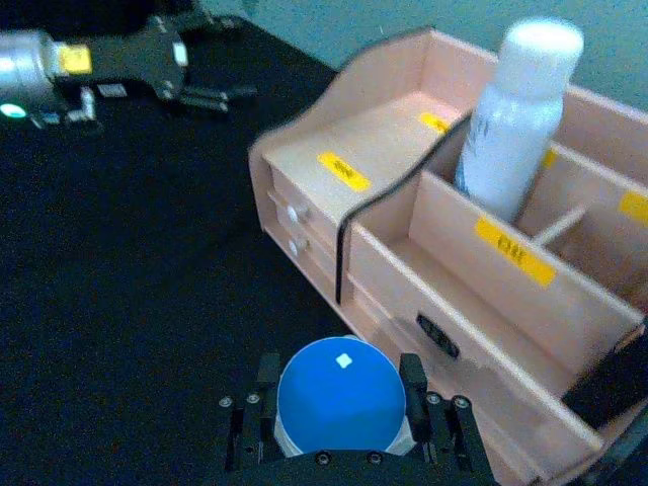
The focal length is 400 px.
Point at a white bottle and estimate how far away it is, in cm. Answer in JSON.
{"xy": [516, 116], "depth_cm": 20.2}
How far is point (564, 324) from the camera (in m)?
0.212
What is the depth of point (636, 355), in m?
0.163
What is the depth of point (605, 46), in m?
0.318
